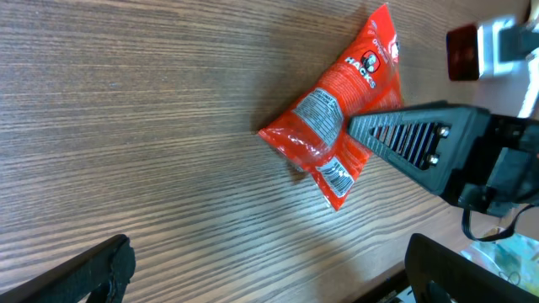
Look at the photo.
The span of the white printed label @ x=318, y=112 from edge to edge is 4 cm.
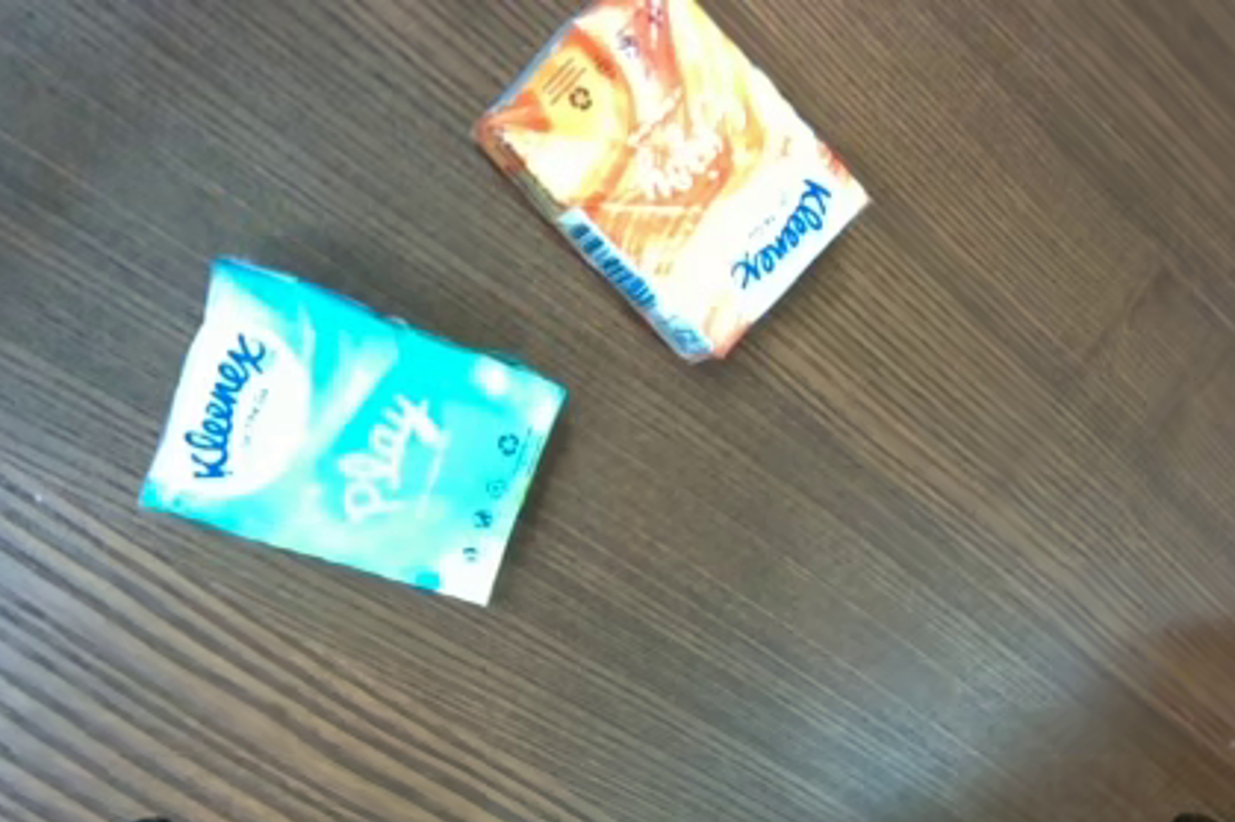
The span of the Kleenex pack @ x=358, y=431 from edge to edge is 7 cm.
